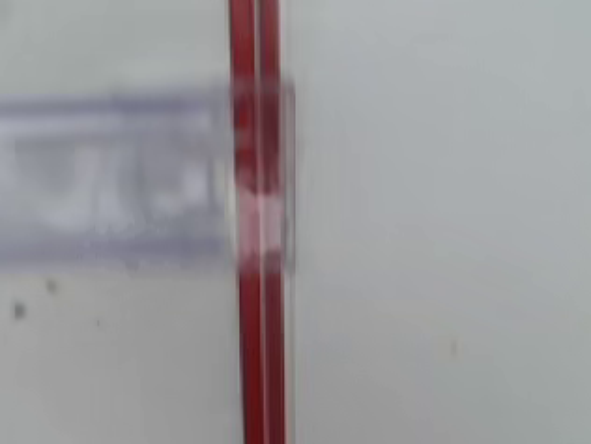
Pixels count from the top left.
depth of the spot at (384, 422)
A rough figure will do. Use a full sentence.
The spot at (384, 422) appears at a camera distance of 22 cm.
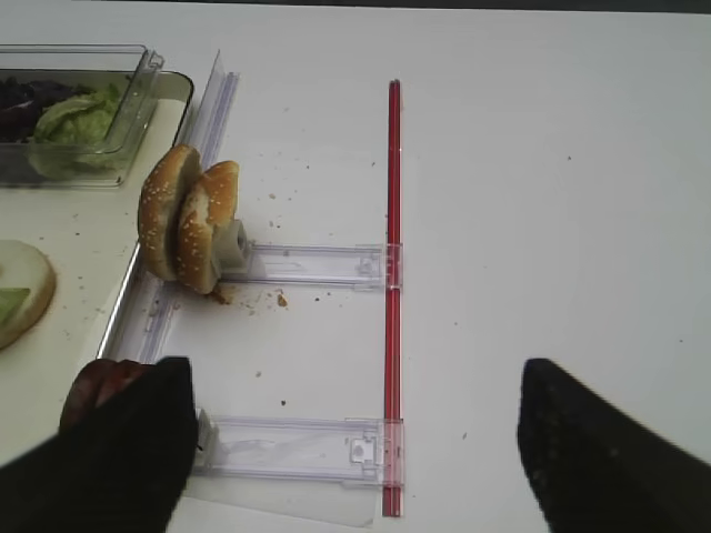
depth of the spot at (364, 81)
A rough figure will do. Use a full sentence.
The spot at (364, 81) appears at a camera distance of 55 cm.
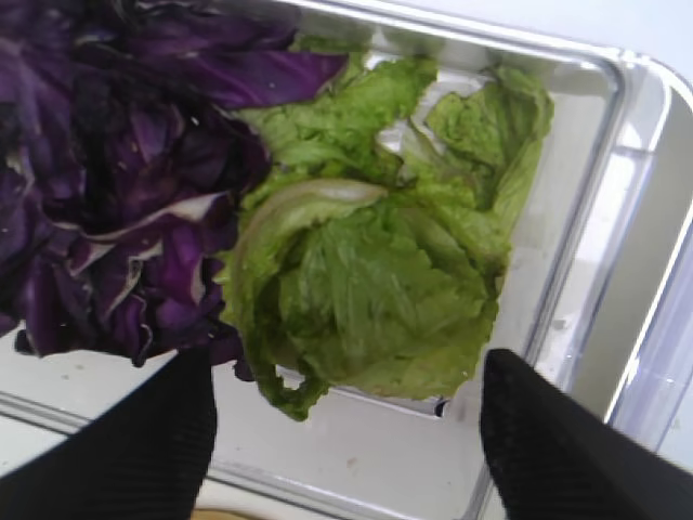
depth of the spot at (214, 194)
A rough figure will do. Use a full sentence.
The spot at (214, 194) appears at a camera distance of 15 cm.
